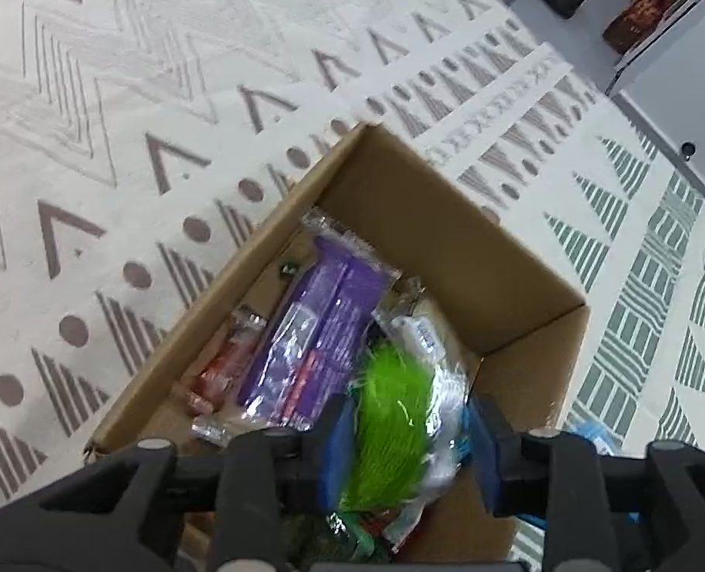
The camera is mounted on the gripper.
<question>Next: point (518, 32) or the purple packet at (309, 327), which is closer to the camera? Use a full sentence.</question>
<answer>From the camera's viewpoint, the closer of point (518, 32) and the purple packet at (309, 327) is the purple packet at (309, 327).</answer>
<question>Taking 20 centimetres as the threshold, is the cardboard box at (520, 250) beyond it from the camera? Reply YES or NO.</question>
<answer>YES.</answer>
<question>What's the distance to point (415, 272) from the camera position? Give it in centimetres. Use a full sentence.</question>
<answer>The distance from the camera to point (415, 272) is 32 centimetres.</answer>
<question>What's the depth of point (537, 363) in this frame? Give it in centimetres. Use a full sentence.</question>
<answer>In this image, the depth of point (537, 363) is roughly 28 centimetres.</answer>
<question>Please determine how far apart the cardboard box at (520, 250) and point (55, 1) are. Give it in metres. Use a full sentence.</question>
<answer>Measured in 3D, the distance from the cardboard box at (520, 250) to point (55, 1) is 0.37 metres.</answer>
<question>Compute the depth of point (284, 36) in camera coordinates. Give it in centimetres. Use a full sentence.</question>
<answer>From the lens, point (284, 36) is about 42 centimetres away.</answer>
